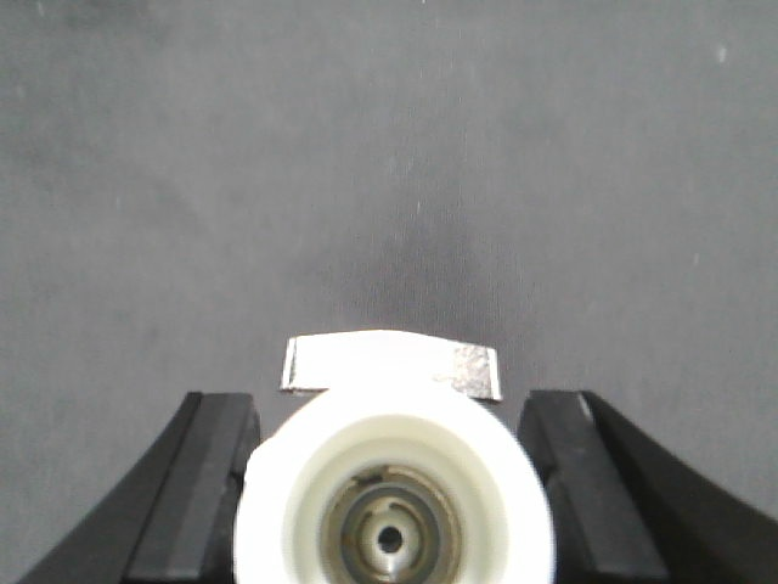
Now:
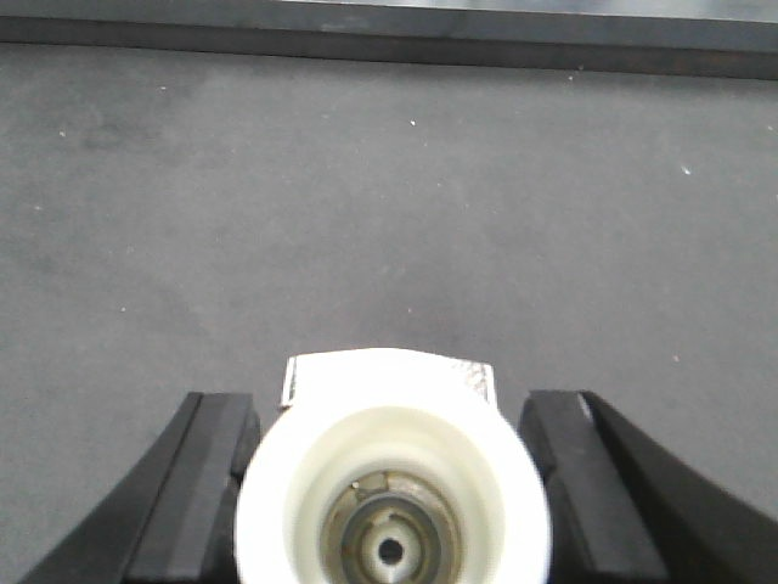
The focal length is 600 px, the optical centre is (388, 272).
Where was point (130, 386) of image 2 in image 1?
[130, 282]
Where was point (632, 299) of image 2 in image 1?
[655, 195]
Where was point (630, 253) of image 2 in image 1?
[656, 144]
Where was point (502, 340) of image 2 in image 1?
[515, 237]
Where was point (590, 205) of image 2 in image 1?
[616, 90]
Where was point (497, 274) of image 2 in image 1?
[512, 167]
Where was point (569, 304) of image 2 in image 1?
[587, 200]
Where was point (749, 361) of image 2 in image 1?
[773, 261]
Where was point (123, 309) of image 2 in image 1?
[117, 203]
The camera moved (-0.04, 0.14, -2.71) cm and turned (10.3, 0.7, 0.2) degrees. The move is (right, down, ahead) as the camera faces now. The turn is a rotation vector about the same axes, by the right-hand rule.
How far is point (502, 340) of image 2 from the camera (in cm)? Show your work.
Match in image 1: (515, 237)
Lens distortion: small
Without the rotation = (515, 237) rotated by (-10.3, -0.7, -0.2) degrees = (508, 345)
Shift in x = 508 − 502 = 6 px, too small to triangulate
Depth ≈ 55.4 cm
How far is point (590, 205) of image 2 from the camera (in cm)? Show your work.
Match in image 1: (616, 90)
Lens distortion: small
Without the rotation = (616, 90) rotated by (-10.3, -0.7, -0.2) degrees = (599, 203)
Shift in x = 599 − 590 = 9 px, too small to triangulate
Depth ≈ 66.1 cm
